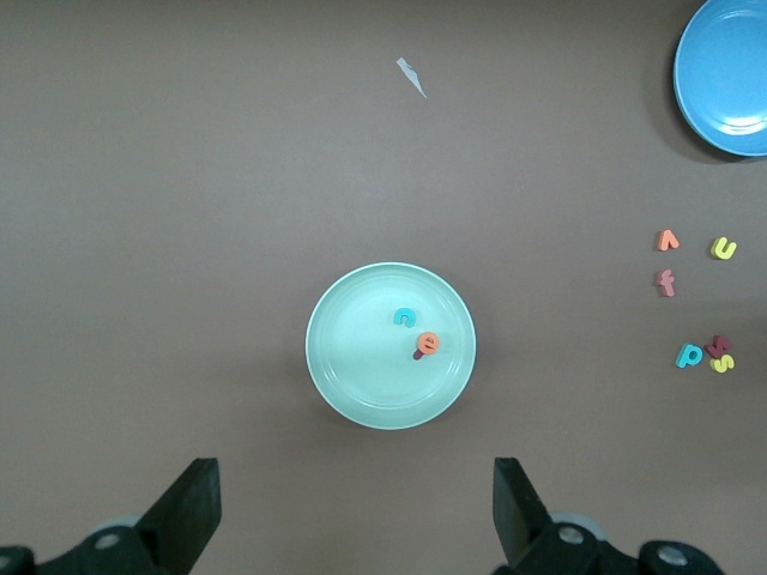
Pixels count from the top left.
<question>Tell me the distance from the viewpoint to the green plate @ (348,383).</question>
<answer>~55.7 centimeters.</answer>
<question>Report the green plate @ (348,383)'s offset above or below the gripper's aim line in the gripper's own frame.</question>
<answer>Down: 8.1 centimeters.</answer>
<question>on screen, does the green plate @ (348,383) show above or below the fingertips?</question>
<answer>Above.</answer>
